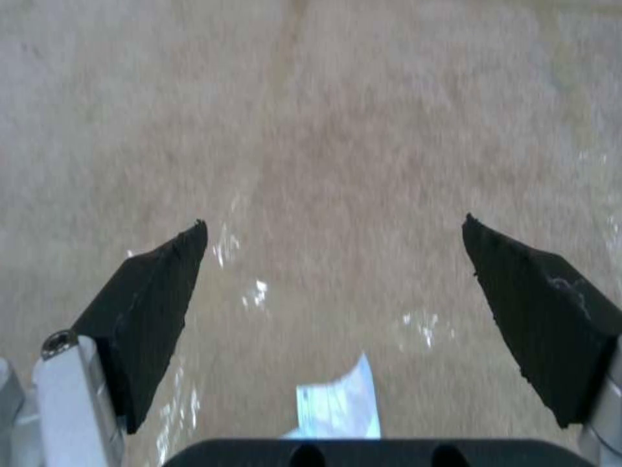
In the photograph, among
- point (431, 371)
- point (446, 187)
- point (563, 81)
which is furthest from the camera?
point (563, 81)

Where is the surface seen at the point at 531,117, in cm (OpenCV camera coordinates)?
(38.4, -15.0, 54.4)

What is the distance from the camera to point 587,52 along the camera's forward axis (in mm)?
619

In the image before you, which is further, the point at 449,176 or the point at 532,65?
the point at 532,65

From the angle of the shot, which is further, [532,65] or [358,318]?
[532,65]

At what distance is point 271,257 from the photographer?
432mm

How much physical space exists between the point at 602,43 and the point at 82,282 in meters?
0.973

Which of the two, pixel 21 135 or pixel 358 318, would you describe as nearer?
pixel 358 318

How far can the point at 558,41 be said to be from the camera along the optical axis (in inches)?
25.10

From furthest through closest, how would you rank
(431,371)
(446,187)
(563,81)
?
(563,81)
(446,187)
(431,371)

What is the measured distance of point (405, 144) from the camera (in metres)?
0.519

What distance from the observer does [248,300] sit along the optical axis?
15.97 inches

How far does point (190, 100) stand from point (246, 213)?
8.77 inches

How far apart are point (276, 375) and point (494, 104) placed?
1.668 feet

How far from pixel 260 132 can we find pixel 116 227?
243 millimetres

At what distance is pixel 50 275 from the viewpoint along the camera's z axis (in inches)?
16.58

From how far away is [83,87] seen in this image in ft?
1.907

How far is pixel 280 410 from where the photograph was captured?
350 millimetres

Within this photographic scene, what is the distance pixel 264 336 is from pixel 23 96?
57.1 centimetres

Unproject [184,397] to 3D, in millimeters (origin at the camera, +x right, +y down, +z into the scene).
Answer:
(-142, 141, 356)

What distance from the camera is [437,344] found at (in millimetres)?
379

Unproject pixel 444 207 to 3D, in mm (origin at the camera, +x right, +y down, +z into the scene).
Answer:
(198, -27, 465)

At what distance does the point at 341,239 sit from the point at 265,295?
0.120 m
